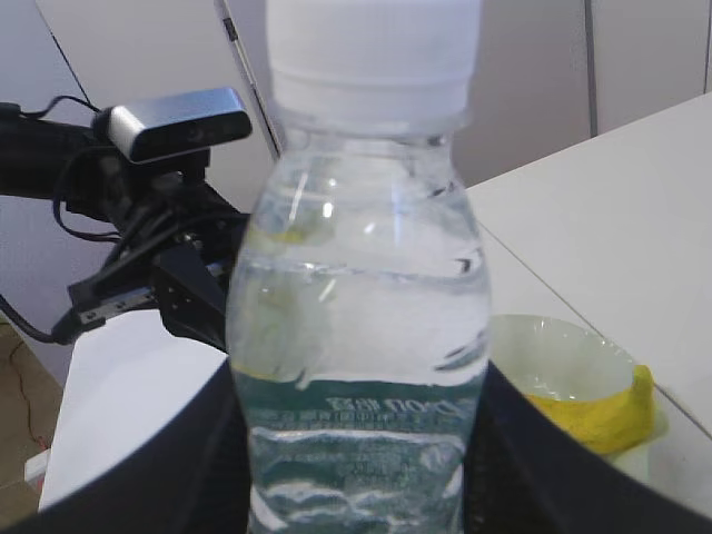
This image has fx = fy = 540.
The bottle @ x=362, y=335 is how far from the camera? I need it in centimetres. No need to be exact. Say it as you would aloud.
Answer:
eight centimetres
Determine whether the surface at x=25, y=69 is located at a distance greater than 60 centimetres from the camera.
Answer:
yes
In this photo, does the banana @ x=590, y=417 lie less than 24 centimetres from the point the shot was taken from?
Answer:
no
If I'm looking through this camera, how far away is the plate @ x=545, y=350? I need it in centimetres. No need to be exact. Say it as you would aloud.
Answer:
fifty-three centimetres
